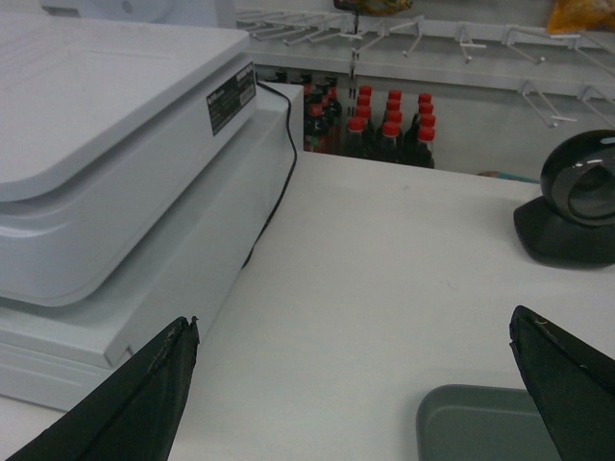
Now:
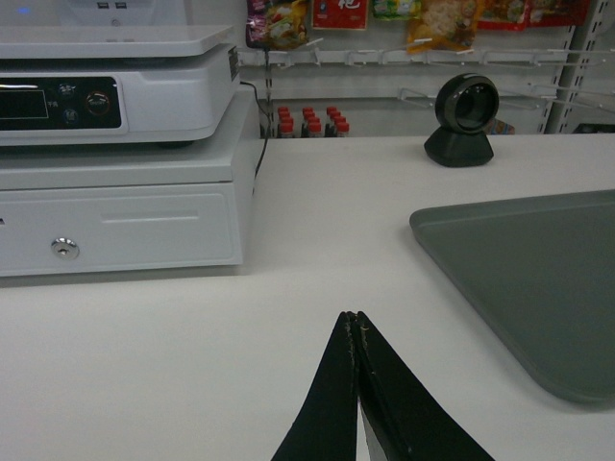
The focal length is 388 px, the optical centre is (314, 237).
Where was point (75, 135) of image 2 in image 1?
out of view
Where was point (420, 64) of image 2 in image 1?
[563, 49]
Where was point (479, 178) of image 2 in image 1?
[579, 298]
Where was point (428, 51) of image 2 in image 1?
[579, 32]
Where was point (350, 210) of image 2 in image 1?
[355, 333]
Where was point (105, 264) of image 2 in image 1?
out of view
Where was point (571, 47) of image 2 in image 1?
out of view
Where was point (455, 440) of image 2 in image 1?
on the gripper
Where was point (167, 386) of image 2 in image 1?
out of view
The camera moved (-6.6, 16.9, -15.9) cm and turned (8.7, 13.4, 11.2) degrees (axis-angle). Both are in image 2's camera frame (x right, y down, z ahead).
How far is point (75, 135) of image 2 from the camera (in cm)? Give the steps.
In image 1: out of view, so can't triangulate
Estimated depth ≈ 28.7 cm
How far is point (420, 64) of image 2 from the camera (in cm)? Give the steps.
In image 1: (563, 49)
Lens distortion: small
Corrected for the turn = (563, 49) rotated by (-8.7, -13.4, -11.2) degrees = (411, 102)
Disparity in y = 102 - 64 = 38 px
Pixels from centre = 102 - 237 = -135 px
Depth = (focal length × move down - pixels from centre × move ahead) / disparity = (388 × 16.9 - (-135) × (-15.9)) / 38 = (6557.2 - 2146.5) / 38 = 4410.7 / 38 = 116.1 cm
